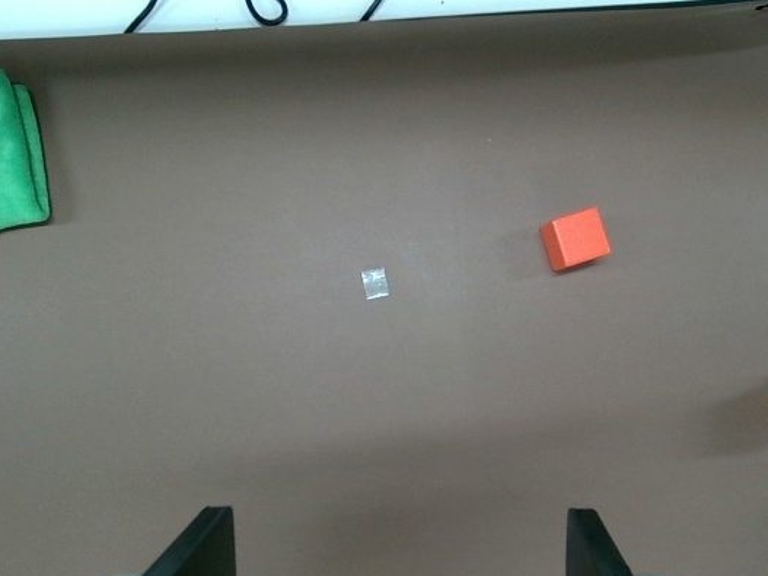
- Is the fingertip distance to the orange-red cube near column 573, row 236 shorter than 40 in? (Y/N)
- Y.
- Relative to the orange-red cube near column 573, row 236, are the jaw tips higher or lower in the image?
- Lower.
